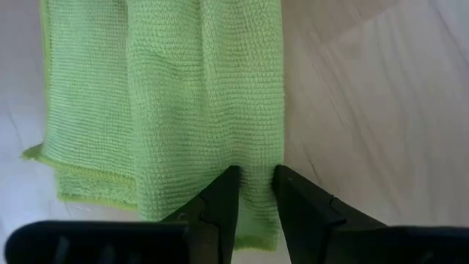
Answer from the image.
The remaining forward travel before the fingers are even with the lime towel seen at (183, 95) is 0.5 in.
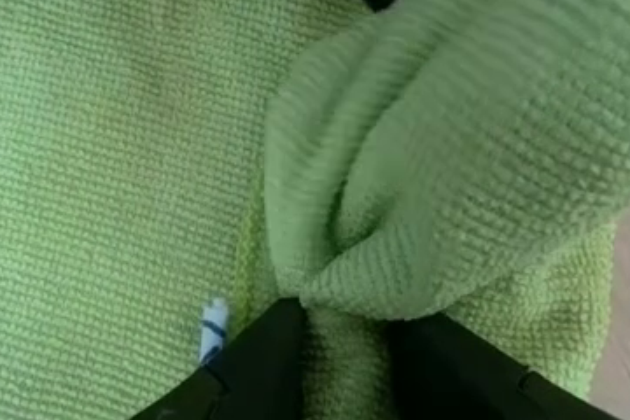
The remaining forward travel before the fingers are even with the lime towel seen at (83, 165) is 0.8 in.
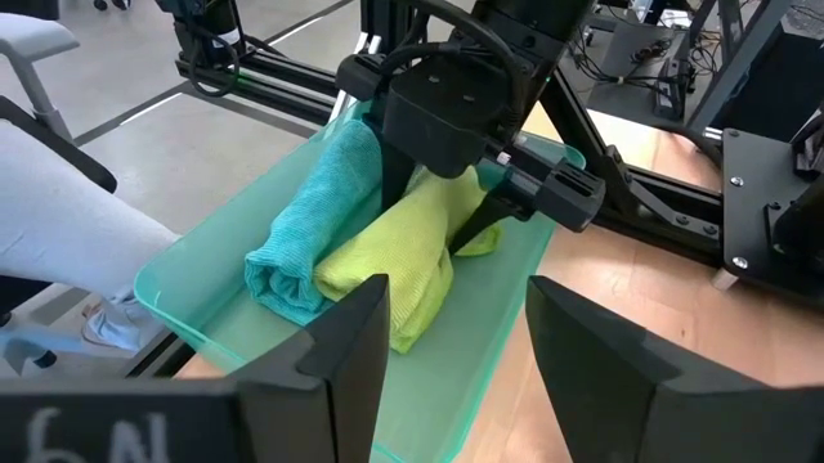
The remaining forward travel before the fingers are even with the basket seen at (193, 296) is 4.9 in.
